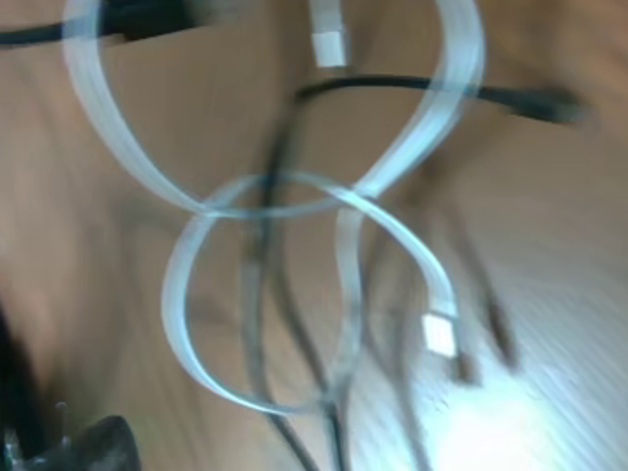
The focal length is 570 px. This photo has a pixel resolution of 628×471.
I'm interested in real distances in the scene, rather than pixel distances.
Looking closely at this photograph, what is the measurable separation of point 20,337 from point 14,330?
0.011 meters

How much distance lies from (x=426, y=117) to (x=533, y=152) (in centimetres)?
5.4

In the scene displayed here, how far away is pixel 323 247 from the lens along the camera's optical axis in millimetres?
281

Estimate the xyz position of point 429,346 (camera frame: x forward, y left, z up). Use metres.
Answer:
(0.236, -0.049, -0.047)

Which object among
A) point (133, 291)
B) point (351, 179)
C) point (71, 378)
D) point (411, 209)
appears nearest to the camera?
point (411, 209)

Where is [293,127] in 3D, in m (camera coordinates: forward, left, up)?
(0.304, 0.009, 0.055)

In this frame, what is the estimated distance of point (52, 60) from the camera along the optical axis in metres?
0.489

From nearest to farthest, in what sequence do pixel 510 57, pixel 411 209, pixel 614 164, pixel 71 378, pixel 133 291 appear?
pixel 614 164 → pixel 510 57 → pixel 411 209 → pixel 133 291 → pixel 71 378

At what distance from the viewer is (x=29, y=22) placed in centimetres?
52.3

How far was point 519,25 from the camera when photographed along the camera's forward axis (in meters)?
0.226

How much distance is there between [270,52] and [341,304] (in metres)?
0.146

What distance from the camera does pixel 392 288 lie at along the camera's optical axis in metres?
0.252

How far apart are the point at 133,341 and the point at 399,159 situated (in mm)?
217

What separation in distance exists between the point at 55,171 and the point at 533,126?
0.373m

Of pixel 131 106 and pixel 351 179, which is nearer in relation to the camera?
pixel 351 179

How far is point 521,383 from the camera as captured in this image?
0.680 feet

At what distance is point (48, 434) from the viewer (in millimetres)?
435

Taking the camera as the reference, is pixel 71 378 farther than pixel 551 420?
Yes

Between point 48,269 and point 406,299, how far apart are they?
1.038 ft

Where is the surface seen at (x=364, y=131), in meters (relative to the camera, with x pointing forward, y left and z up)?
(0.273, -0.025, 0.049)

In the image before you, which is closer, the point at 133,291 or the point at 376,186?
the point at 376,186

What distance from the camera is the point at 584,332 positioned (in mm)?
194

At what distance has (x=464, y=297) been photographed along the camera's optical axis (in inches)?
8.97
